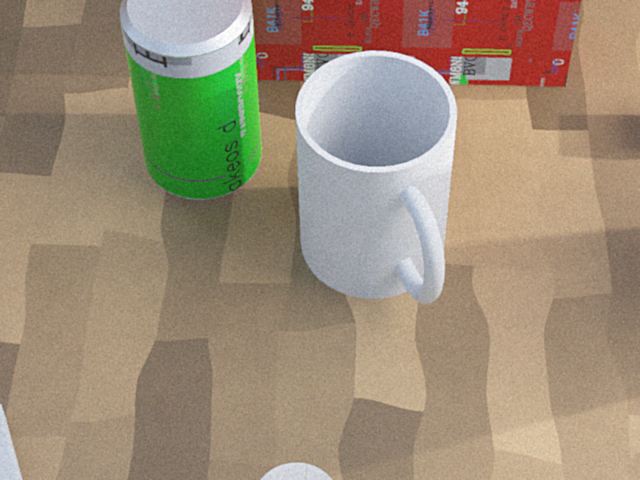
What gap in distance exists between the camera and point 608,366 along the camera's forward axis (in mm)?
730

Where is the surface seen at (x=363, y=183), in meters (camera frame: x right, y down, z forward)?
(0.021, -0.027, 0.679)

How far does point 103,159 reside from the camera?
0.815 meters

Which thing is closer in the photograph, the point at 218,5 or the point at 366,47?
the point at 218,5

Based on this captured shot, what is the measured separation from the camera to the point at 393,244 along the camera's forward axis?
0.719 meters

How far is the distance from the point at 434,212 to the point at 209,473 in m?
0.170

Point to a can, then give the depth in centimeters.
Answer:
(194, 93), 72.2 centimeters

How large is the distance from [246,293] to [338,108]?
0.359 feet

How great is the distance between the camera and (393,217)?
70.1cm

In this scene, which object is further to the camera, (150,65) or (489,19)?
(489,19)

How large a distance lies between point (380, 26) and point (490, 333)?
189 mm

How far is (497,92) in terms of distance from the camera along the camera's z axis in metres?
0.841

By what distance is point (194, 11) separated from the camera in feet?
2.337

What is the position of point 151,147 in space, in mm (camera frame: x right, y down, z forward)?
(-91, -50, 772)

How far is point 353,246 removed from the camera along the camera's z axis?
721 mm

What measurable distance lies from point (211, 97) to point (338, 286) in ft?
0.393

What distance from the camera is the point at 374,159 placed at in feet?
2.561
